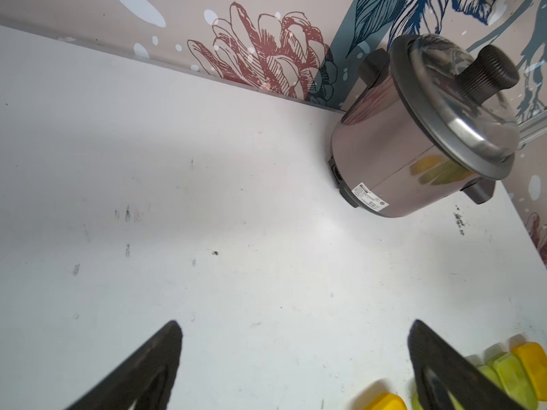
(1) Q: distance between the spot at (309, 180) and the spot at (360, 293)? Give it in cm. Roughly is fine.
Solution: 17 cm
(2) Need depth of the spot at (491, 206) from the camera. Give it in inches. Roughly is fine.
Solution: 21 in
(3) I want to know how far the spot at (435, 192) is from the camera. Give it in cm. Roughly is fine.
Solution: 27 cm
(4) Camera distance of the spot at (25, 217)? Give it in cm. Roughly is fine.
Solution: 23 cm
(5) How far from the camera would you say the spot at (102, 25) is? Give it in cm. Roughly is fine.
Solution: 33 cm
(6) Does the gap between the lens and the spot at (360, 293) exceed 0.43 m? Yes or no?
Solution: No
